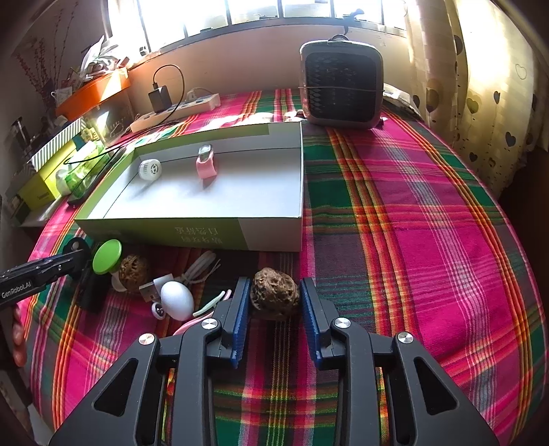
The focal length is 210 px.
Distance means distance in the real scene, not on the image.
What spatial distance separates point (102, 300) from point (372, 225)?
0.242m

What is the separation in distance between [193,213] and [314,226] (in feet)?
0.361

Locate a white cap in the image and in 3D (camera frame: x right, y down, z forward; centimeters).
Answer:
(150, 169), at (-15.2, -7.5, 22.2)

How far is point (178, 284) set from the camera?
119 mm

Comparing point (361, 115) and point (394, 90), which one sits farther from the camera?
point (394, 90)

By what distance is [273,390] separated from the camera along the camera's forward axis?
0.091 metres

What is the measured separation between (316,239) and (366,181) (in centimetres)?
9.0

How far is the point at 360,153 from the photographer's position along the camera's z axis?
0.744ft

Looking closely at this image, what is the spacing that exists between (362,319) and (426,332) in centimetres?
4.7

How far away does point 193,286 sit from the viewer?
14.0 cm

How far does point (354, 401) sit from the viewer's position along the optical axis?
1.60 inches

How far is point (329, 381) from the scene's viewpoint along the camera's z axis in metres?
0.091

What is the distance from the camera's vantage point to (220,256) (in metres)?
0.154

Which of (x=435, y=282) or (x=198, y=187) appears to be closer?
(x=435, y=282)

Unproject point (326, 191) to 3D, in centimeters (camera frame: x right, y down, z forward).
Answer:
(4.9, -3.5, 18.6)

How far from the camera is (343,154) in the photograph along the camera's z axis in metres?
0.227

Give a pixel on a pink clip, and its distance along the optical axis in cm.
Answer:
(205, 164), 20.5 cm

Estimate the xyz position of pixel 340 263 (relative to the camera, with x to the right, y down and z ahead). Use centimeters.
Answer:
(4.6, 2.3, 13.9)

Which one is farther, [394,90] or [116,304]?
[394,90]
